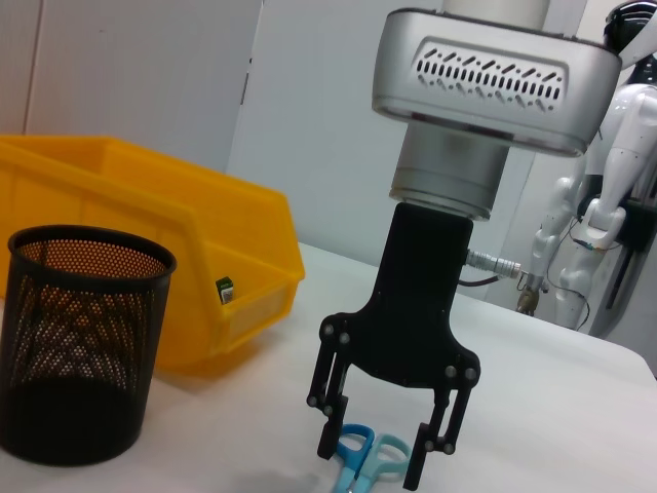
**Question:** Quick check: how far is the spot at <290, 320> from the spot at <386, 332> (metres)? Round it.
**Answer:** 0.29 m.

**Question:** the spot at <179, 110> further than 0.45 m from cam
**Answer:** Yes.

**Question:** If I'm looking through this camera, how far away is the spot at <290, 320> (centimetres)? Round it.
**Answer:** 59 cm.

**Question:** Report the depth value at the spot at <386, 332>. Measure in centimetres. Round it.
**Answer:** 31 cm.

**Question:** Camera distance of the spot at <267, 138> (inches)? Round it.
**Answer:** 35 in.

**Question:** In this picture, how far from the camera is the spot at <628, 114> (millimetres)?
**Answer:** 1841 mm.

